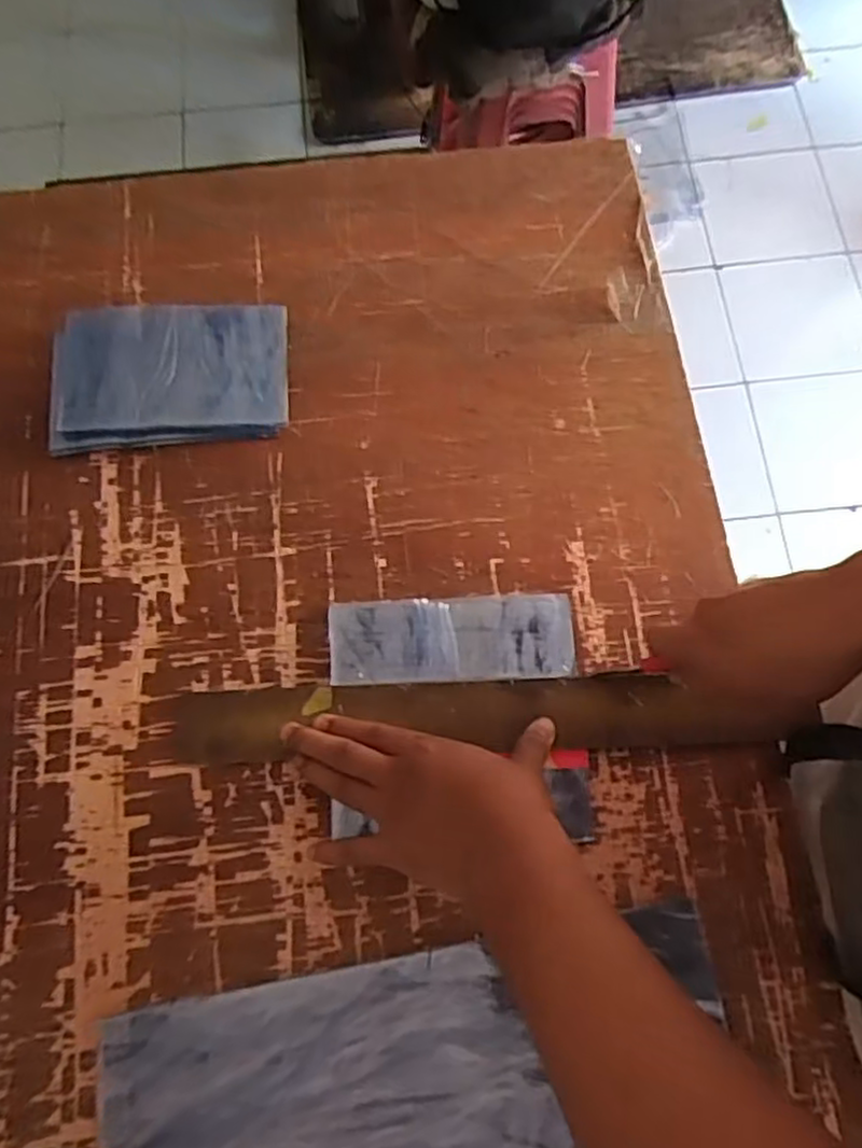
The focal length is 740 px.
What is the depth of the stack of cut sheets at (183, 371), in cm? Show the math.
Edge pixels: (50, 381), (287, 377)
Actual span ≈ 18.3 cm
Span in the image = √((287 − 50)² + (381 − 377)²) = 237 px
Depth = focal length × actual span / span in the image = 740 × 18.3 / 237 = 57.1 cm
